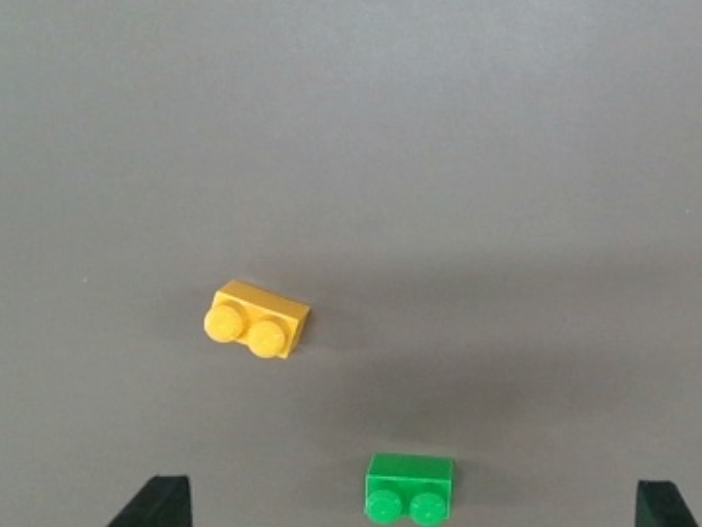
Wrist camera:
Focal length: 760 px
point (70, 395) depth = 63 centimeters
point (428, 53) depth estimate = 53 centimeters
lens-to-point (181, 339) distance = 60 centimeters
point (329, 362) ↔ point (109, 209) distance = 20 centimeters
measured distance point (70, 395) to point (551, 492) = 38 centimeters
